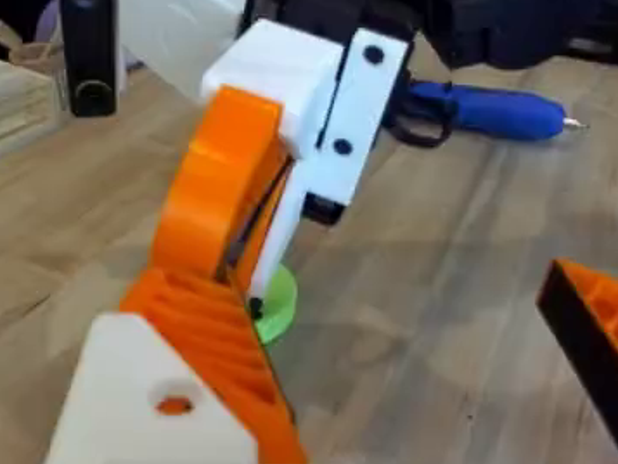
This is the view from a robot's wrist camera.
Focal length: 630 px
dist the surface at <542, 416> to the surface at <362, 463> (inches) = 4.6
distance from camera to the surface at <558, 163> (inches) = 25.5
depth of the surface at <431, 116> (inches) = 27.3
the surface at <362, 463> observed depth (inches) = 13.4
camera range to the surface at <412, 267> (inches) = 19.2
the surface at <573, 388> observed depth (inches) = 15.7
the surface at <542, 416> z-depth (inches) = 15.0
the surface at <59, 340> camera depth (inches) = 15.5
